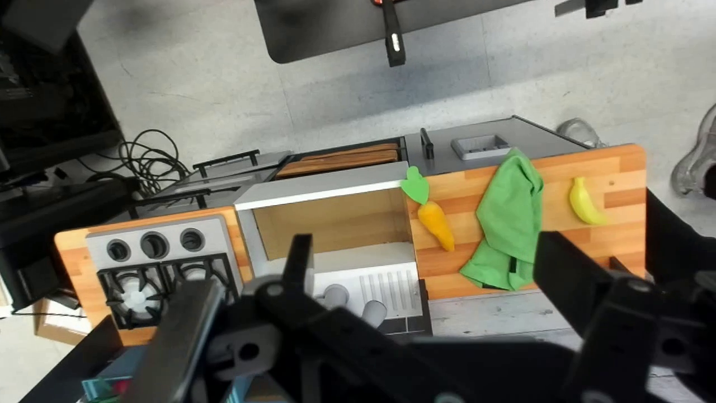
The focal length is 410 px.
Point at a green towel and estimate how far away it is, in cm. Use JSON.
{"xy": [510, 218], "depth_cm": 72.8}
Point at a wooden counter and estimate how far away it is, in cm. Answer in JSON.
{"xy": [621, 173], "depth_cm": 69.1}
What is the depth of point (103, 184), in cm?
139.3
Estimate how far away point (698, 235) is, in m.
0.765
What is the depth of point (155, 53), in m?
1.348
